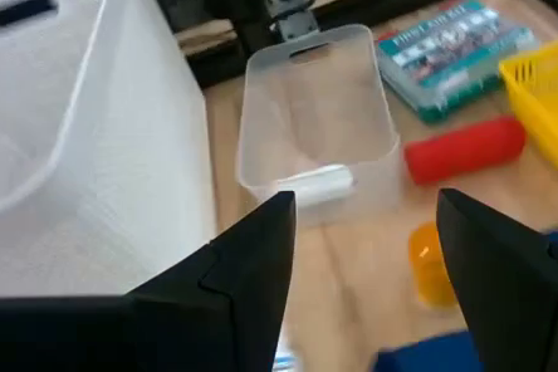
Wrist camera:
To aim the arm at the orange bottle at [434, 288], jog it 58 mm right and 135 mm down.
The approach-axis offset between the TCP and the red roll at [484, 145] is 243 mm.
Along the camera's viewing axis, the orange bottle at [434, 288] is 281 mm out.
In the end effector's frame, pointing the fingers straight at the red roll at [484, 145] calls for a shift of 122 mm right and 71 mm down.
